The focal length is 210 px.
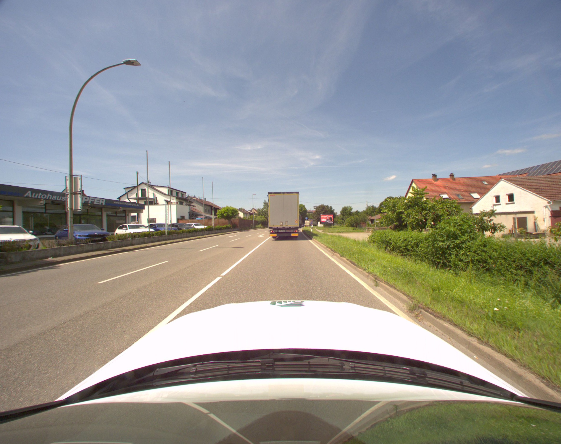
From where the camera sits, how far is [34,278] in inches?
240

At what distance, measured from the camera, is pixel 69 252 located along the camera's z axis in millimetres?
10053

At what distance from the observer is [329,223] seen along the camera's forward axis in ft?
198

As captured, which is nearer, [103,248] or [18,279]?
[18,279]

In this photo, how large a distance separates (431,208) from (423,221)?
166cm

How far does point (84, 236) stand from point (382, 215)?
19.0 m

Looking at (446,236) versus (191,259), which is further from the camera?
(191,259)

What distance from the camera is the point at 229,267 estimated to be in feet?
23.4

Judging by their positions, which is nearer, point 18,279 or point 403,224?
point 18,279

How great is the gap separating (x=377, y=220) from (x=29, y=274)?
1676 centimetres

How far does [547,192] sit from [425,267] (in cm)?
2631

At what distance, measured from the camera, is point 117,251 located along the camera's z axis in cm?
1113

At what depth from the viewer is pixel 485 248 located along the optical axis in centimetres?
617

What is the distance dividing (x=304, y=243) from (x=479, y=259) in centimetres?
953

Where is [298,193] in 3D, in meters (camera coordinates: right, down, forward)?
(1.11, -2.12, 16.81)

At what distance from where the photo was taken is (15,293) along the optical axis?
4.85m

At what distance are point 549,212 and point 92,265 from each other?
3481cm

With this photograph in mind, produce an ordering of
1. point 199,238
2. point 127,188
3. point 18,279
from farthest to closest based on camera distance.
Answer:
point 127,188
point 199,238
point 18,279

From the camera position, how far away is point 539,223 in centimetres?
2080

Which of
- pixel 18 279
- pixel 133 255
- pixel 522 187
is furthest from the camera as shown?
pixel 522 187

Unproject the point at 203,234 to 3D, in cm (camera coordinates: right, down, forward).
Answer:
(-960, 161, 2482)

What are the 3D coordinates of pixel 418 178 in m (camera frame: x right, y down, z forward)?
(24.51, -7.53, 38.26)

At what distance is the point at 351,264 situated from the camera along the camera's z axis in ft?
22.7
